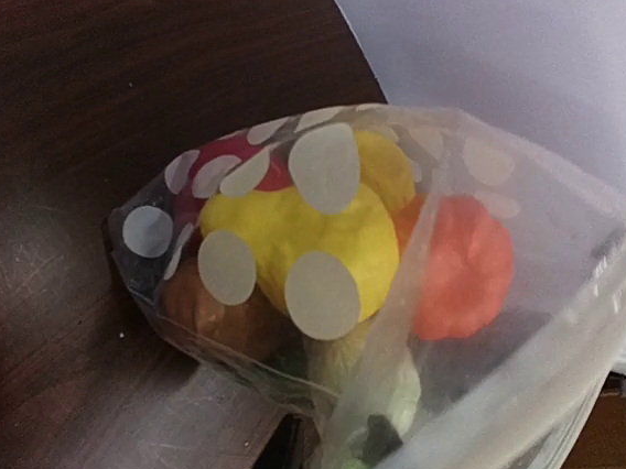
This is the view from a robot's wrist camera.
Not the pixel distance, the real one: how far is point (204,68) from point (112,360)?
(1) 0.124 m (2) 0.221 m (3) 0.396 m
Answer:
2
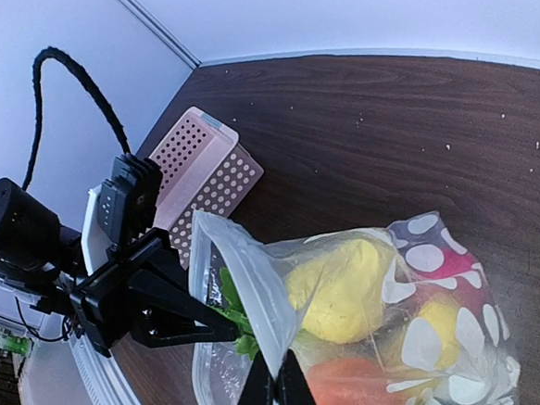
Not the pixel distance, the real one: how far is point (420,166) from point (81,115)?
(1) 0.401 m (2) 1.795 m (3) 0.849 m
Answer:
3
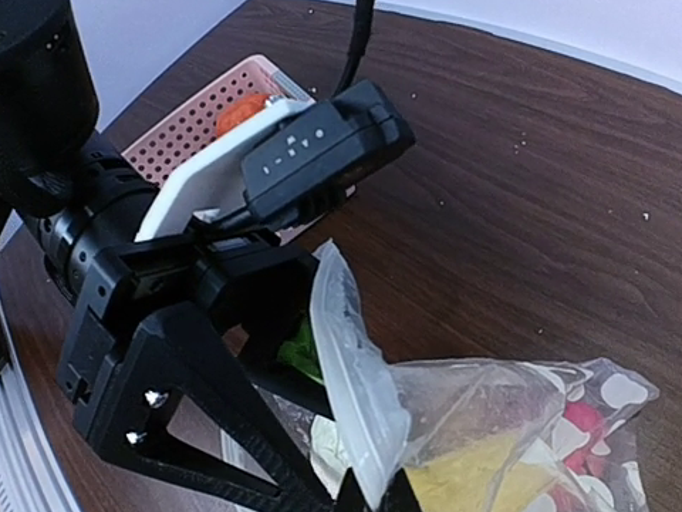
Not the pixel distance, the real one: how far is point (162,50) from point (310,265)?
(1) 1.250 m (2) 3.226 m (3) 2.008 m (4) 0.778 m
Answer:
4
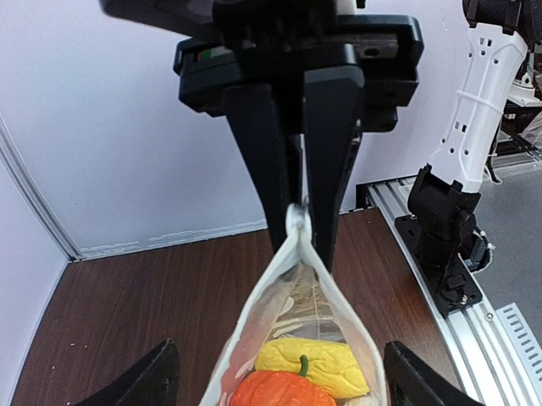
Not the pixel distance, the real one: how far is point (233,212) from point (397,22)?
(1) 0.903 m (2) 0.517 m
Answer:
2
